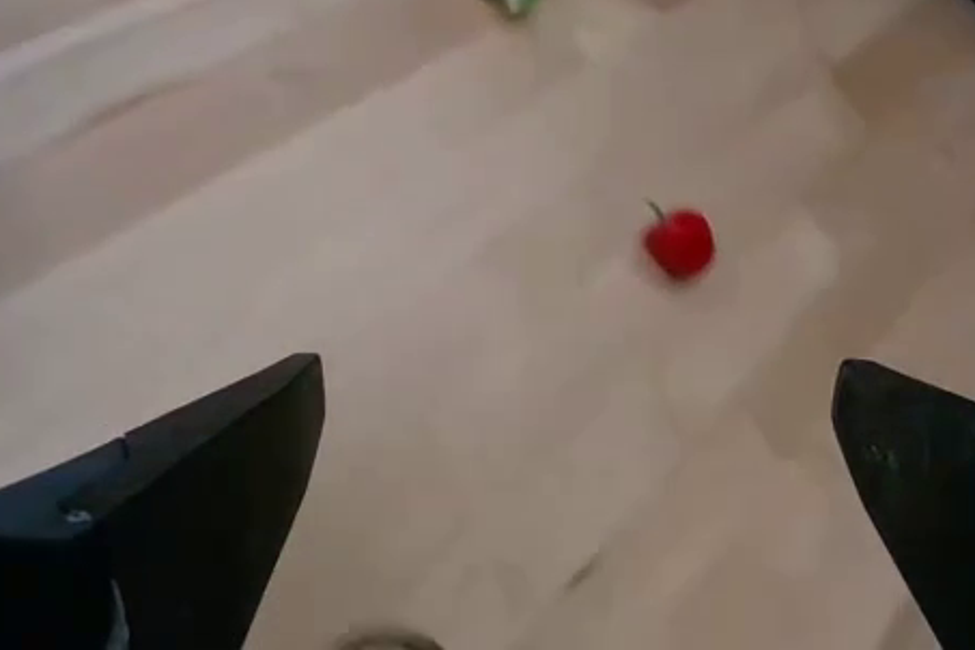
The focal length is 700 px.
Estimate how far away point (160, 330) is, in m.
0.277
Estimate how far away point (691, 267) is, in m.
0.360
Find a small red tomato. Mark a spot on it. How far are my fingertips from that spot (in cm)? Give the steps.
Where the fingertips would meet: at (557, 392), depth ≈ 11.0 cm
Small red tomato: at (681, 242), depth ≈ 35.4 cm
Forward = object depth − fingertip depth = 35.4 − 11.0 = 24.4 cm
Right of the fingertips ≈ 8.6 cm
Down from the fingertips ≈ -3.3 cm
Distance = √(forward² + right² + down²) = √(24.4² + 8.6² + (-3.3)²) = 26.1 cm
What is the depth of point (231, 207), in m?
0.301
